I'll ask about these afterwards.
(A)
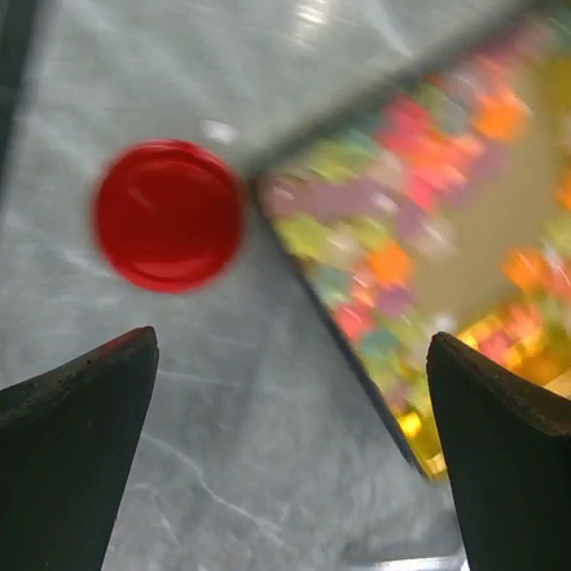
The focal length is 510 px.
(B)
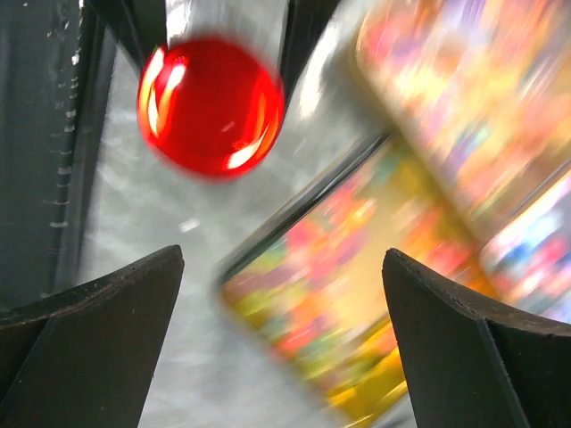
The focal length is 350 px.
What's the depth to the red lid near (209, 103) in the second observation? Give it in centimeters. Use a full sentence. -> As far as I can tell, the red lid near (209, 103) in the second observation is 15.0 centimeters from the camera.
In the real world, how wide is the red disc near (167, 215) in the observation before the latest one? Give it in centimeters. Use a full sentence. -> For the red disc near (167, 215) in the observation before the latest one, the width is 6.1 centimeters.
